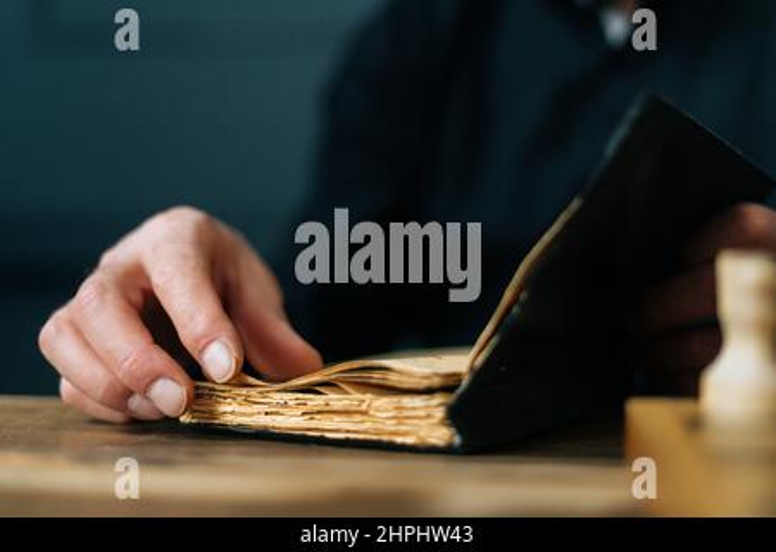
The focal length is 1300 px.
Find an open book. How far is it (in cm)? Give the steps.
Location: (533, 313)
Endpoints: (187, 421), (750, 163)
Size in pixels = √((750 - 187)² + (421 - 163)²) = 619 px
True size ≈ 26.0 cm
Depth = focal length · true size / size in pixels = 1300 · 26.0 / 619 = 54.6 cm
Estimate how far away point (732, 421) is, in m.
0.57
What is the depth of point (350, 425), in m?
0.54
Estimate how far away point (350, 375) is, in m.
0.54
